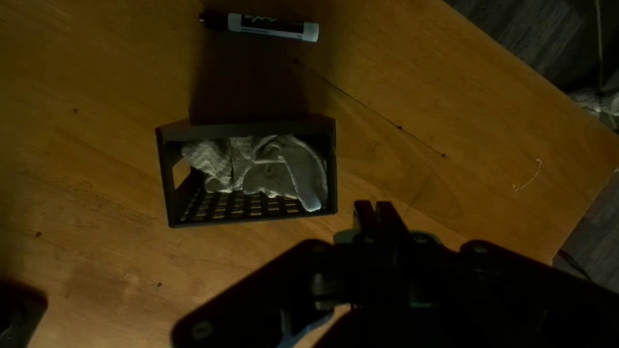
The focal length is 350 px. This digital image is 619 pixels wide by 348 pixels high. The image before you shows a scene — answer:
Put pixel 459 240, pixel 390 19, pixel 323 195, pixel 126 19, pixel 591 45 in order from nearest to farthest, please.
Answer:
pixel 323 195
pixel 126 19
pixel 390 19
pixel 459 240
pixel 591 45

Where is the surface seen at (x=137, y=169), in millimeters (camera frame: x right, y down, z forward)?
(-190, -7, 390)

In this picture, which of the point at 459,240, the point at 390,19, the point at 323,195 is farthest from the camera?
the point at 459,240

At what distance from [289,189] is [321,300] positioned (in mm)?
211

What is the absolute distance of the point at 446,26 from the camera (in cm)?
40.4

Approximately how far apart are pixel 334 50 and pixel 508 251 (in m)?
0.32

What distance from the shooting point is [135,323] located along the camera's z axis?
0.43 m

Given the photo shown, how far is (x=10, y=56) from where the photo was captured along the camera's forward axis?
0.35m

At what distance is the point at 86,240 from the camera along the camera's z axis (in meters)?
0.40

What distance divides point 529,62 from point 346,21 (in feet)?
4.28

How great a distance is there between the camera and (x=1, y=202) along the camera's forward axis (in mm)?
377

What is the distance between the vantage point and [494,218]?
1.540 ft

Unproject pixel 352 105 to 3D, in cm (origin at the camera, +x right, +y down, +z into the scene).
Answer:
(4.8, -8.1, 40.9)

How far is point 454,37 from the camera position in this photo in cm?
40.8

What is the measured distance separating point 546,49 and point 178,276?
1.56m

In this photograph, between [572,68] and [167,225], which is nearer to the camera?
[167,225]

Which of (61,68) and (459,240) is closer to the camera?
(61,68)

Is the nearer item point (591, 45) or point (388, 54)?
point (388, 54)

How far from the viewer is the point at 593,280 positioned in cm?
163.1

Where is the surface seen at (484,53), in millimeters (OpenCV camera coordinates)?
(204, -144, 417)

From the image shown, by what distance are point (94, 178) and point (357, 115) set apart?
0.30 meters

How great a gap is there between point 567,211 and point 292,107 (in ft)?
1.31

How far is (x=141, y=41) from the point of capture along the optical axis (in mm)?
362
